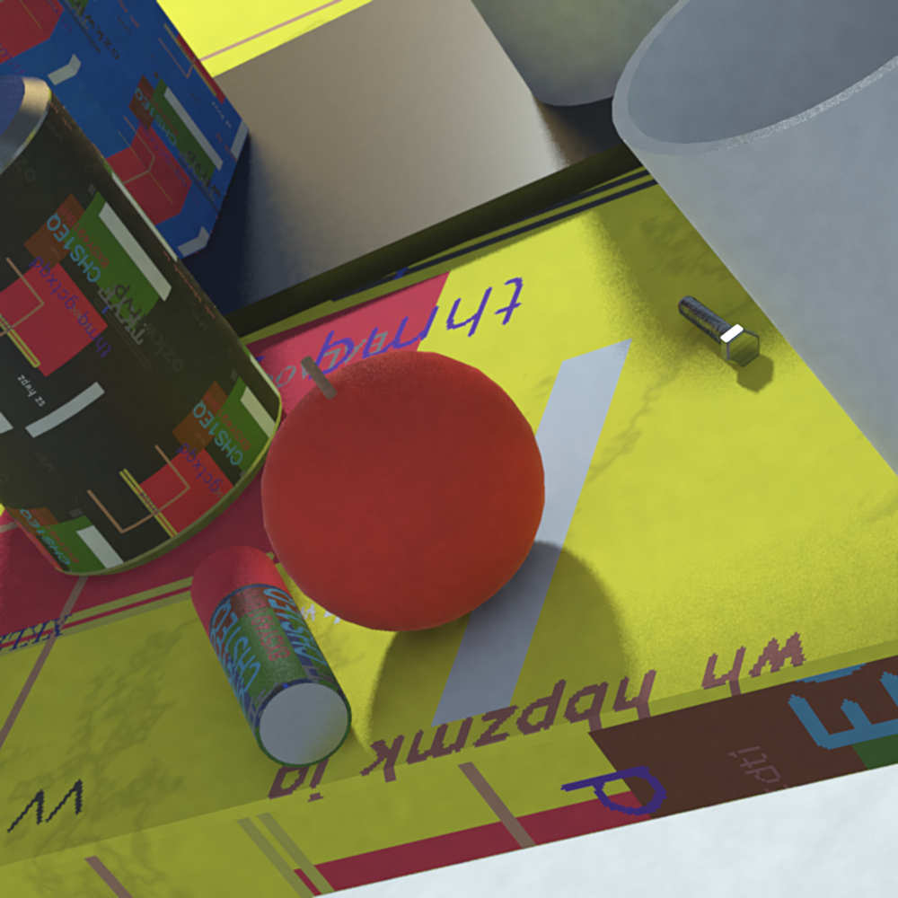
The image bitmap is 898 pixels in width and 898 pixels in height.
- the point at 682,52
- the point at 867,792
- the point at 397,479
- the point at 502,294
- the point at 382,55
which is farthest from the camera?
the point at 867,792

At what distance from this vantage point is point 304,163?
0.835 meters

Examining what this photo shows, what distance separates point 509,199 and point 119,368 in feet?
0.392

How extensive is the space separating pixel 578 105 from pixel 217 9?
287mm

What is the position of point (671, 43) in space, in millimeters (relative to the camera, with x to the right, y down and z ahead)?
(40, -72, 507)

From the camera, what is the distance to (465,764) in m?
0.576

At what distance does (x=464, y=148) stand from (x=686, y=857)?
4.113 ft

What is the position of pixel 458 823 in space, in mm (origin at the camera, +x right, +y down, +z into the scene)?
(2, 77, 588)

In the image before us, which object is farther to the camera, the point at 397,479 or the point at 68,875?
the point at 68,875

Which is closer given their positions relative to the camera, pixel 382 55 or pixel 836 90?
pixel 836 90

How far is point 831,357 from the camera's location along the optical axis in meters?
0.490

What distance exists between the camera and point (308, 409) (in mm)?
599

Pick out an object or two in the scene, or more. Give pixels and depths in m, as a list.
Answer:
- bolt [729,337]: 0.625 m

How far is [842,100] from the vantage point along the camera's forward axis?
0.447 meters

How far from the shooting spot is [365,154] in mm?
815

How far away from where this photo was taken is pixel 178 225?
0.823 meters

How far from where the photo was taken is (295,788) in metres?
0.599

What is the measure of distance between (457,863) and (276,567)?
95mm
